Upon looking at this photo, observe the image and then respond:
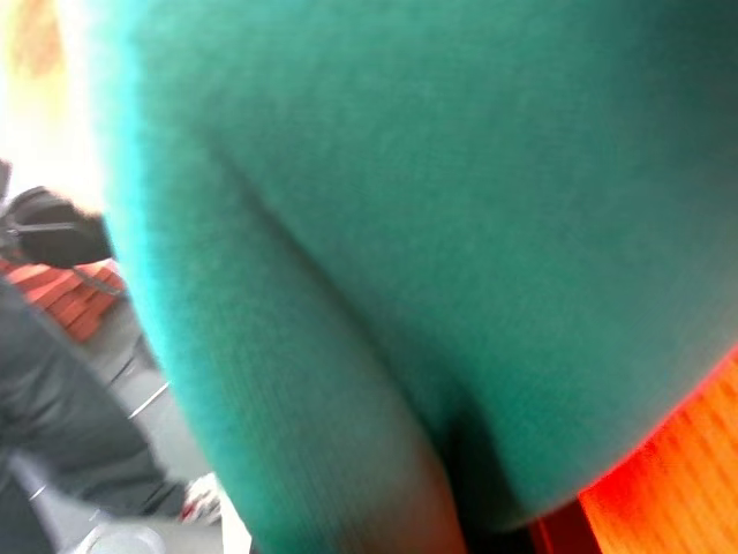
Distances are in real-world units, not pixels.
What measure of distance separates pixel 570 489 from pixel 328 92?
6.2cm

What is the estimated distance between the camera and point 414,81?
0.051m

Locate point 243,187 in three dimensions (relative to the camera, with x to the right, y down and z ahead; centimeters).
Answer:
(-1.4, -1.0, 5.2)

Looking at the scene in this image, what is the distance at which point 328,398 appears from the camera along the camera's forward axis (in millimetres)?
55

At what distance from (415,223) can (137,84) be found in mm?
34

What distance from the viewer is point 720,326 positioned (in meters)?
0.061

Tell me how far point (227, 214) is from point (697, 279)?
59 millimetres

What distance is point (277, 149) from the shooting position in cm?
5.2

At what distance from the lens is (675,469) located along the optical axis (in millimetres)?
126

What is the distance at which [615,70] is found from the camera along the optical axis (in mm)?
51

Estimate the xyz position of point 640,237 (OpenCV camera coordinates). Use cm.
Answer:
(3.4, -0.5, 5.6)

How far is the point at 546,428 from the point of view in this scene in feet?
0.202

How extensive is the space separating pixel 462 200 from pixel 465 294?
12mm

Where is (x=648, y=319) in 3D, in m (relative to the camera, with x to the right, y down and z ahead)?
(0.037, 0.006, 0.058)

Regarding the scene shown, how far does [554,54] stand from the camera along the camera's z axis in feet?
0.166

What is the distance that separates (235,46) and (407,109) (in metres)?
0.020

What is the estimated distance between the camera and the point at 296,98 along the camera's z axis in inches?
2.00

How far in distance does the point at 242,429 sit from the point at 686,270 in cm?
5.9
